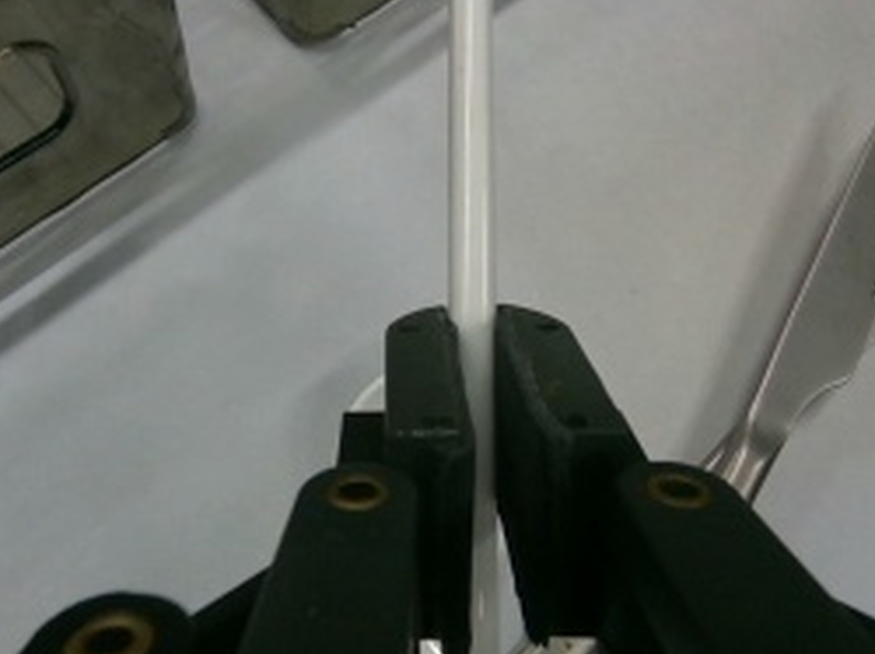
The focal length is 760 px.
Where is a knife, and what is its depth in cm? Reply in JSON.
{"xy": [820, 347], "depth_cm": 20.2}
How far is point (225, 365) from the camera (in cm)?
19.6
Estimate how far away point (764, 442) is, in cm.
19.3
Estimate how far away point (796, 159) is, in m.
0.24
